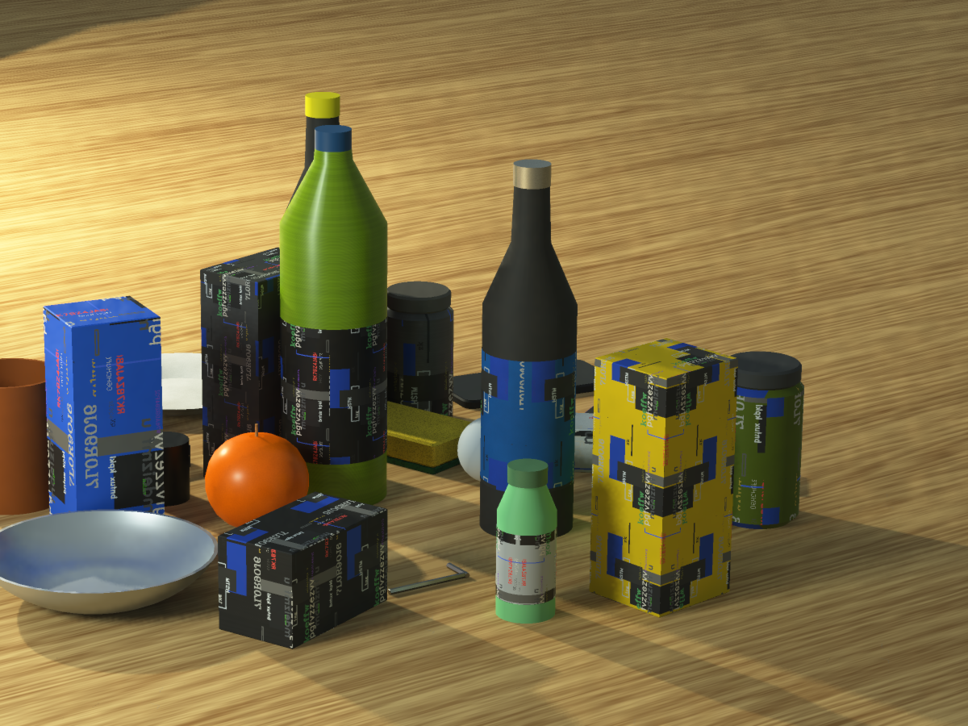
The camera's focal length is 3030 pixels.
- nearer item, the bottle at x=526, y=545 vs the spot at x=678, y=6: bottle at x=526, y=545
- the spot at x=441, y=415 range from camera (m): 2.6
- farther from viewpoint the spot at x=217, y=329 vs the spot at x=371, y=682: spot at x=217, y=329
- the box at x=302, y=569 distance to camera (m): 2.2
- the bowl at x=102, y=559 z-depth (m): 2.4
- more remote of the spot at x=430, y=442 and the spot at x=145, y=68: spot at x=145, y=68
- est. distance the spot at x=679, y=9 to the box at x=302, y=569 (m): 2.7
